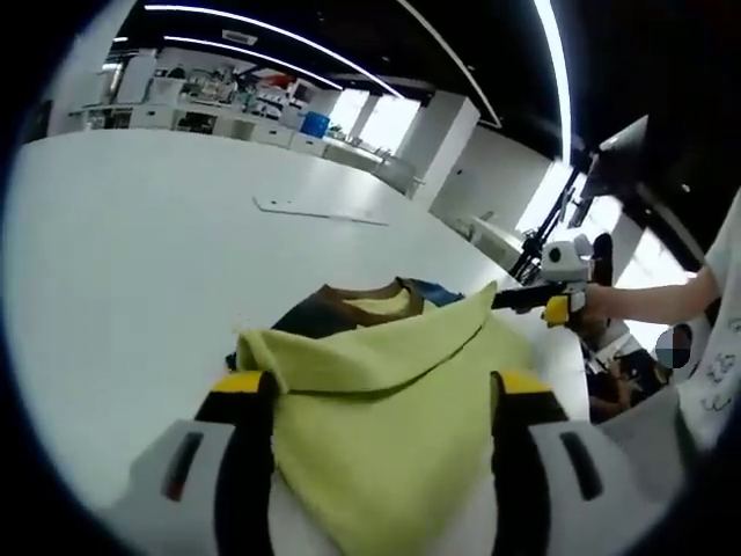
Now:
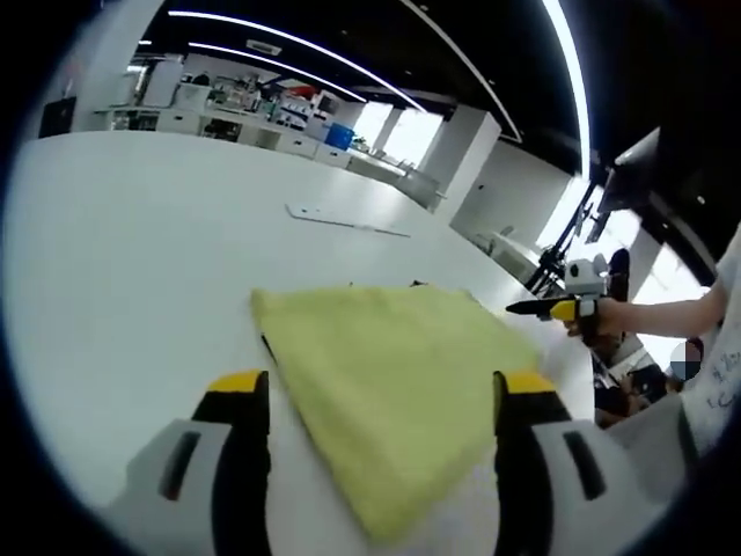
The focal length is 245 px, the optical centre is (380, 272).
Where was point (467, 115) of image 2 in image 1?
[445, 100]
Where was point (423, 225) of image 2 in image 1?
[401, 212]
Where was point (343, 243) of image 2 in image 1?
[318, 236]
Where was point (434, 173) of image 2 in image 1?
[412, 159]
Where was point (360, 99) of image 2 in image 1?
[336, 86]
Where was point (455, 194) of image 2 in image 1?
[433, 179]
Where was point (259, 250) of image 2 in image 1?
[228, 250]
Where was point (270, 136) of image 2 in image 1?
[244, 126]
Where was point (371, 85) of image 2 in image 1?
[347, 72]
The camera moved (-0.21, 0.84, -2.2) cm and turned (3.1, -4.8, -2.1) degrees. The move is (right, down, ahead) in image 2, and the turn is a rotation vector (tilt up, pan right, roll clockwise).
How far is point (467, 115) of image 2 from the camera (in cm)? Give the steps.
In image 1: (445, 100)
Lens distortion: too large to triangulate
Depth ≈ 370.6 cm
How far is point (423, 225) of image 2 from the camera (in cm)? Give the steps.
In image 1: (401, 212)
Lens distortion: small
Corrected for the turn = (401, 212) rotated by (-3.1, 4.8, 2.1) degrees = (423, 226)
Parallax in y = 226 - 225 = 1 px, too small to triangulate
Depth ≈ 75.0 cm
